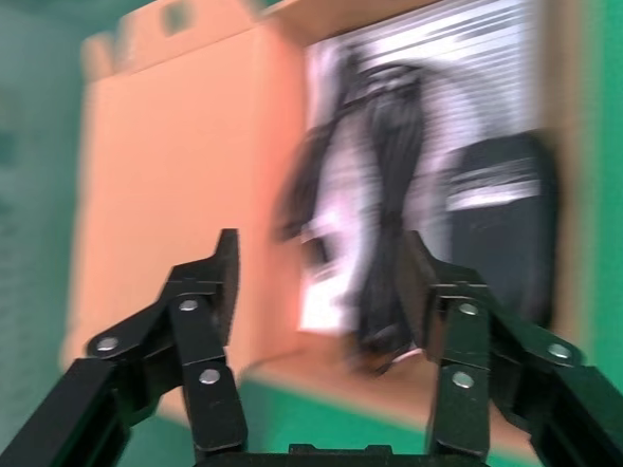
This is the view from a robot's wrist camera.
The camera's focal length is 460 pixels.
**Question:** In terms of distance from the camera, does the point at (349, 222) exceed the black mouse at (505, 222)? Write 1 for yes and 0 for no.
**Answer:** 1

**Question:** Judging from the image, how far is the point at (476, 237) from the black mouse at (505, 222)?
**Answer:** 16 millimetres.

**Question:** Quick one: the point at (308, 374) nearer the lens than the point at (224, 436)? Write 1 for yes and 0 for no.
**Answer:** 0

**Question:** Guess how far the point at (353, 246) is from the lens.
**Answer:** 294 millimetres.

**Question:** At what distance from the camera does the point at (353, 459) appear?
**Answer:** 72 millimetres.

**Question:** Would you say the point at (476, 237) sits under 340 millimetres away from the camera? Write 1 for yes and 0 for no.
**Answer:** 1

